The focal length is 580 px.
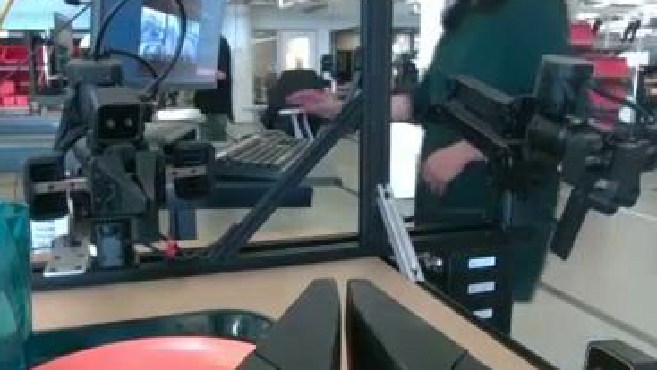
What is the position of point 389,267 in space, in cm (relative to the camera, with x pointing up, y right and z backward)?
(-12.6, 9.1, -89.0)

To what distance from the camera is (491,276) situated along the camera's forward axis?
3.422 feet

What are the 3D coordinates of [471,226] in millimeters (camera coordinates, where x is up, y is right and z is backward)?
(-75, 256, -1062)

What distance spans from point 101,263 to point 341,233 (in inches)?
16.05

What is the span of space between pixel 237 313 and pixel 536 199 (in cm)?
67.8

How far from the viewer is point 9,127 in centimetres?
143.9

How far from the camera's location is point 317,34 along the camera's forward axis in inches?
208.12

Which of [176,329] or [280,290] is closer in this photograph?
[176,329]

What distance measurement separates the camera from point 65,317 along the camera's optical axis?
2.243 feet

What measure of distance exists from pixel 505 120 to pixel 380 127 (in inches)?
7.79

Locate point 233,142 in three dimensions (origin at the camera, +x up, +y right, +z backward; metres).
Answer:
(0.125, -0.279, -1.685)

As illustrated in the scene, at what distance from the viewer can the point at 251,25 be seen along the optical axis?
5259 millimetres

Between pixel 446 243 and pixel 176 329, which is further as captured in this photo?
pixel 446 243

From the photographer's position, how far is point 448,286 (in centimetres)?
101.8

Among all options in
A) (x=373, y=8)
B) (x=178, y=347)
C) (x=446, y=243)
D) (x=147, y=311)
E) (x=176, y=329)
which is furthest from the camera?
(x=446, y=243)

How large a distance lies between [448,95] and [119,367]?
2.389 ft

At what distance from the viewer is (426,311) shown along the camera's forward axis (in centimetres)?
69.7

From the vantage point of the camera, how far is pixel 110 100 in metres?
0.55

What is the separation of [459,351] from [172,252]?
0.83 metres

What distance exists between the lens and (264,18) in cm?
526.2

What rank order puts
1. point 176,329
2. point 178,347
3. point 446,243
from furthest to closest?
point 446,243, point 176,329, point 178,347

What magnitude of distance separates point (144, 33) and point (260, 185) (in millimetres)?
451

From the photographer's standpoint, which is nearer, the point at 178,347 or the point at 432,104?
the point at 178,347
